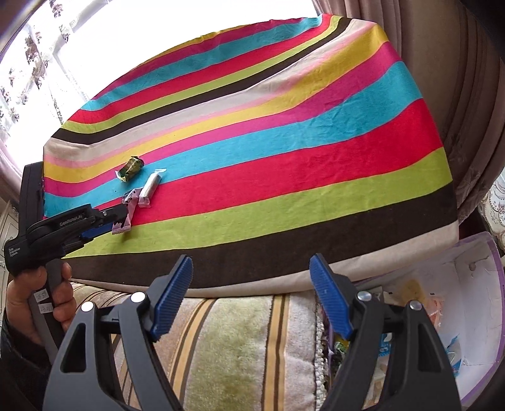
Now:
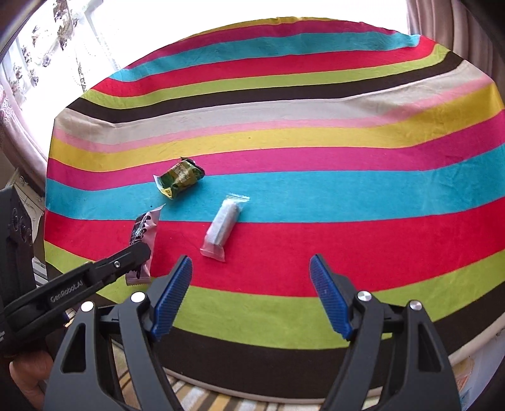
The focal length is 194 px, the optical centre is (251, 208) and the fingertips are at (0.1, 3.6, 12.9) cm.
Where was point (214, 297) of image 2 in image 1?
[143, 228]
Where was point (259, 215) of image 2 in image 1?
[171, 177]
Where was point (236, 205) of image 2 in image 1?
[158, 174]
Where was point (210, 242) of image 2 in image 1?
[141, 197]
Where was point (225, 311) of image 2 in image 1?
[148, 234]
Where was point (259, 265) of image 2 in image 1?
[167, 204]
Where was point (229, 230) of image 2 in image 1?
[154, 189]
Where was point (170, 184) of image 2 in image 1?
[124, 173]
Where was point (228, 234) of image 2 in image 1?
[153, 191]
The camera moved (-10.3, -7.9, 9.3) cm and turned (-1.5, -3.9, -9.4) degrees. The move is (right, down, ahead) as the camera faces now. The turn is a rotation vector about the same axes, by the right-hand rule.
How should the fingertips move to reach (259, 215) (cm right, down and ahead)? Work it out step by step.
Match in image 1: (171, 177)
Lens distortion: too large to triangulate
Estimated depth ≈ 19.0 cm
Right of the camera = (x − centre x) × depth ÷ focal length = (259 − 251) × 19.0 ÷ 194 = 0.8 cm
Down from the camera = (y − centre y) × depth ÷ focal length = (215 − 208) × 19.0 ÷ 194 = 0.7 cm
From the fingertips = (right, down, depth) − fingertips = (0.8, 0.7, 19.0) − (0.1, 3.6, 12.9) = (0.7, -2.9, 6.1) cm
Between the fingers? no
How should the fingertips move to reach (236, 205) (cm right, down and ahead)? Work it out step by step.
Match in image 1: (158, 174)
Lens distortion: too large to triangulate
Estimated depth ≈ 18.9 cm
Right of the camera = (x − centre x) × depth ÷ focal length = (236 − 251) × 18.9 ÷ 194 = -1.5 cm
Down from the camera = (y − centre y) × depth ÷ focal length = (205 − 208) × 18.9 ÷ 194 = -0.3 cm
From the fingertips = (right, down, depth) − fingertips = (-1.5, -0.3, 18.9) − (0.1, 3.6, 12.9) = (-1.6, -3.9, 6.0) cm
Between the fingers? no
